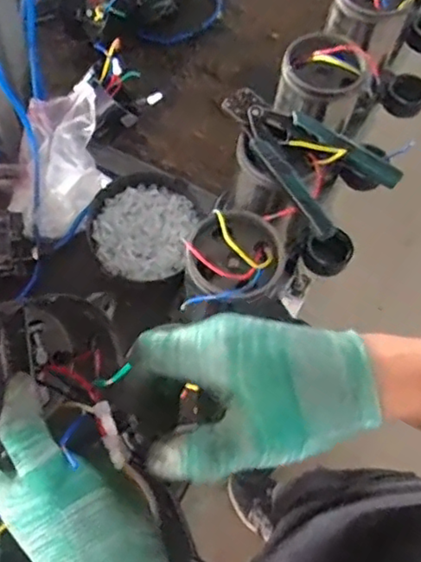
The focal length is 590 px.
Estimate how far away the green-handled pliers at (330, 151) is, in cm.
59.1
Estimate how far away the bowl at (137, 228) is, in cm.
75.5
